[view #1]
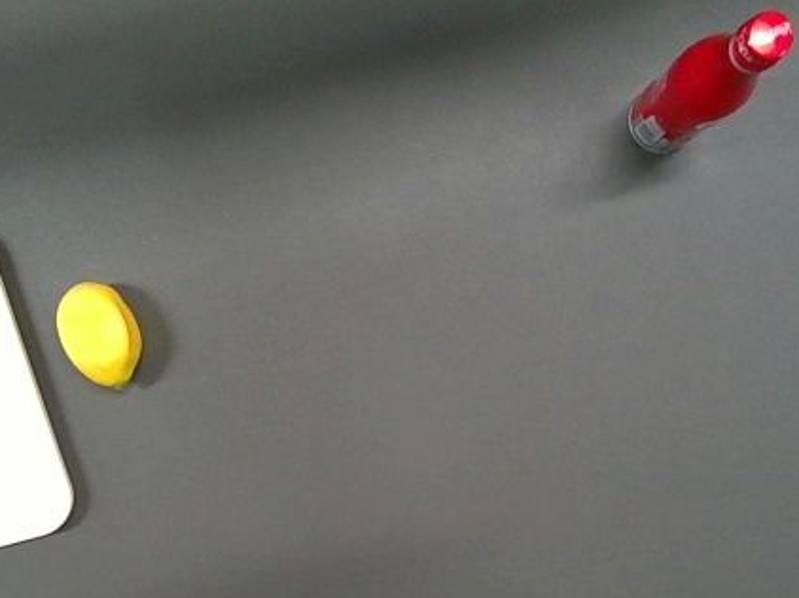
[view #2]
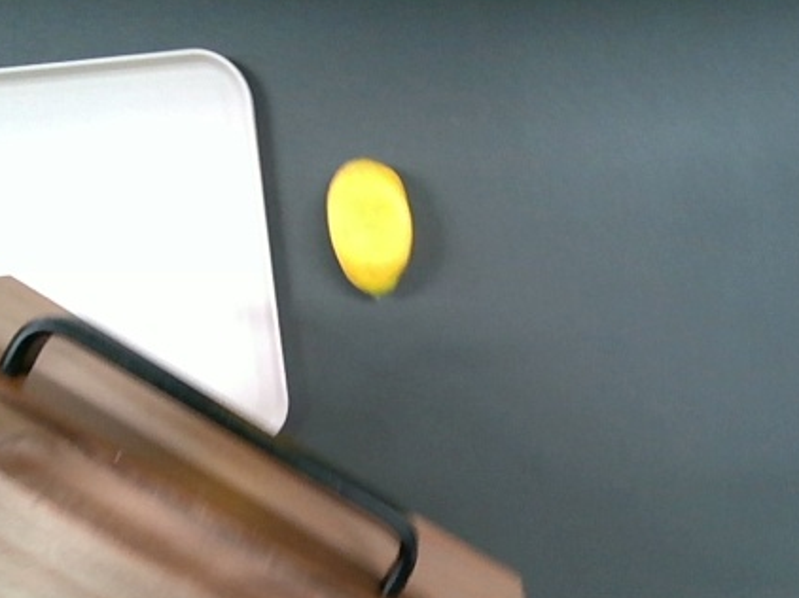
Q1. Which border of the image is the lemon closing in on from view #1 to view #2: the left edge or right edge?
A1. Right edge

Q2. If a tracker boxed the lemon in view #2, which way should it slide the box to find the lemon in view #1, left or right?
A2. Left

